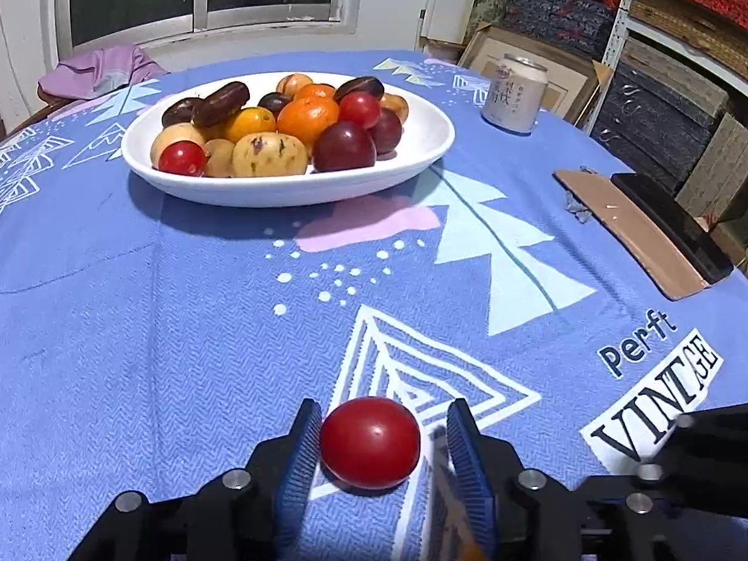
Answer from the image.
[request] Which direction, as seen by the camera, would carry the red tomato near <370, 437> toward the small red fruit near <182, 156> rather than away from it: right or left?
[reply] left
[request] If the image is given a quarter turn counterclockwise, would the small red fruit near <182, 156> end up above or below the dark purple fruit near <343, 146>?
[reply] below
